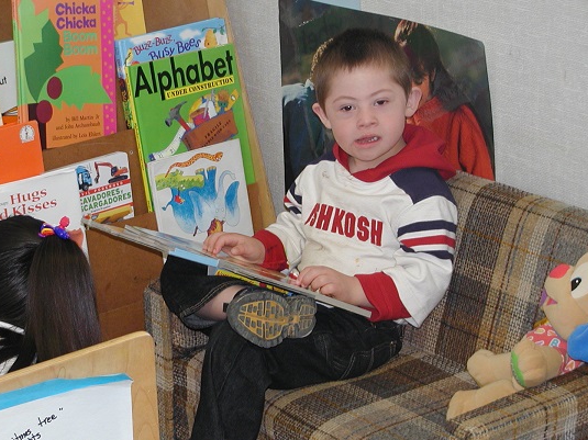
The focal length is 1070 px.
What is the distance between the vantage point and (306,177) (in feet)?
8.67

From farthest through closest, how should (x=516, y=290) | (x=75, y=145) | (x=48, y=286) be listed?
(x=75, y=145) > (x=516, y=290) > (x=48, y=286)

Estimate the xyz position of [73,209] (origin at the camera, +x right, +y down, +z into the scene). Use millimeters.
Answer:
(-586, -29, 2836)

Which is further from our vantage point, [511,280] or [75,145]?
[75,145]

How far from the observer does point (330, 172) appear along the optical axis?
2586mm

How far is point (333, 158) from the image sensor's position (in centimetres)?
261

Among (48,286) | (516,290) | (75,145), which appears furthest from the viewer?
(75,145)

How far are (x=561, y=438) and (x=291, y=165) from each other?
1.44m

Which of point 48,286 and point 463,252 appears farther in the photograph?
point 463,252

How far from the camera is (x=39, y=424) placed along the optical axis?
135 cm

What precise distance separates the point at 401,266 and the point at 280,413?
421mm

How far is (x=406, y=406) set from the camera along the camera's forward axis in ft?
7.24

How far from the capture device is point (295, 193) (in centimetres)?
267

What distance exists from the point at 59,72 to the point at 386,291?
1.11m

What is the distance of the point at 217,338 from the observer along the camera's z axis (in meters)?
2.32

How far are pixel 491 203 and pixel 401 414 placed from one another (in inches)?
20.5

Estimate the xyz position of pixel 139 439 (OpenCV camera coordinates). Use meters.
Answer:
(-0.21, 0.30, 1.48)

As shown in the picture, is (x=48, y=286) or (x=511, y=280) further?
(x=511, y=280)

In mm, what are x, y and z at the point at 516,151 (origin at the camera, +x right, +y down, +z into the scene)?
(524, -161, 2520)

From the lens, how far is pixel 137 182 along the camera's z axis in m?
3.02

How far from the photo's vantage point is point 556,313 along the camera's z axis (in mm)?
2081

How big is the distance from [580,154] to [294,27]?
3.28 ft

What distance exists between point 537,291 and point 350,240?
45cm
